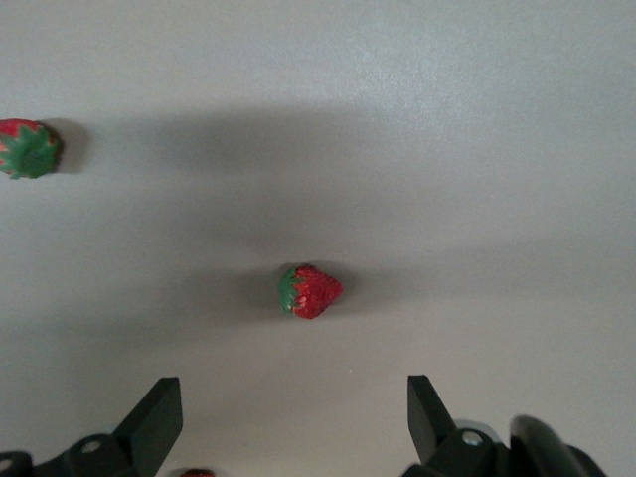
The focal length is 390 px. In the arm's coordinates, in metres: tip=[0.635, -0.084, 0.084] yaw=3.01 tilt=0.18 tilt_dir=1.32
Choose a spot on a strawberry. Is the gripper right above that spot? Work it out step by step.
Strawberry: at (308, 290)
Spot straight below the gripper: (303, 308)
Error right in the image: about 0.003 m
Error up in the image: about 0.009 m
Image right, in the arm's axes = (cos(yaw), sin(yaw)) = (cos(3.01), sin(3.01)) = (-0.991, 0.131)
Image up, in the arm's axes = (-sin(yaw), cos(yaw)) = (-0.131, -0.991)
Move = error right * image right + error up * image up = 0.003 * (-0.991, 0.131) + 0.009 * (-0.131, -0.991) = (-0.004, -0.009) m
Target = tip + move = (0.635, -0.084) + (-0.004, -0.009) = (0.631, -0.093) m
Distance to move = sqrt((-0.004)^2 + (-0.009)^2) = 0.010 m
Lined up (within 0.02 m)? 0.010 < 0.02, so yes
